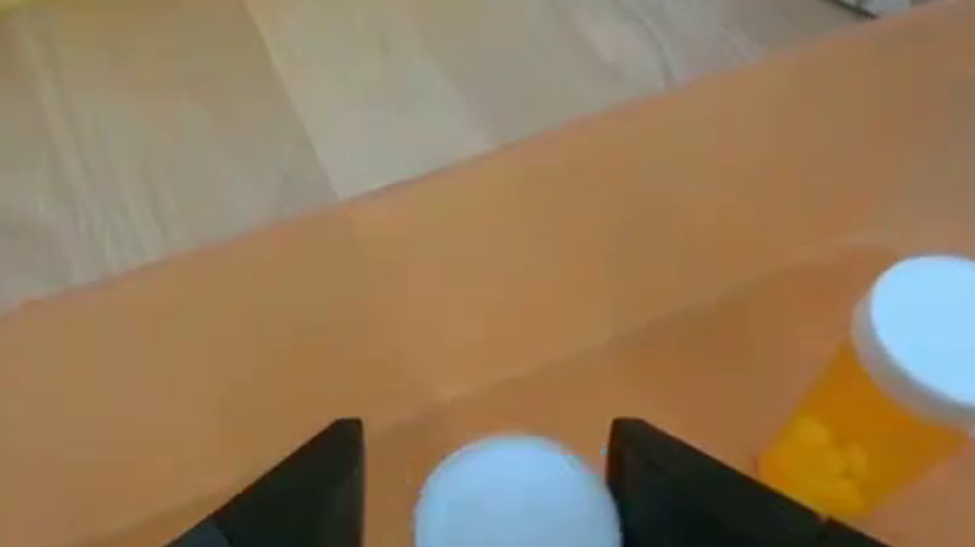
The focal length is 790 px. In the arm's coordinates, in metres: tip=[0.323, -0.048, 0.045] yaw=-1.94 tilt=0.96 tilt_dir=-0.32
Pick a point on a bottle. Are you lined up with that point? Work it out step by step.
Bottle: pixel (516, 531)
Where the gripper would land if lowered straight down: (485, 446)
Error right in the picture ≈ 0.004 m
Error up in the picture ≈ -0.012 m
Picture right, in the arm's axes = (cos(yaw), sin(yaw)) = (cos(-1.94), sin(-1.94)) = (-0.361, -0.933)
Picture up, in the arm's axes = (-sin(yaw), cos(yaw)) = (0.933, -0.361)
Move = error right × picture right + error up × picture up = 0.004 × (-0.361, -0.933) + (-0.012) × (0.933, -0.361) = (-0.013, 0.001) m
Goal = tip + move = (0.323, -0.048) + (-0.013, 0.001) = (0.310, -0.047) m
Distance to move = √((-0.013)² + 0.001²) = 0.013 m
Lined up (within 0.02 m)? 0.013 < 0.02, so yes
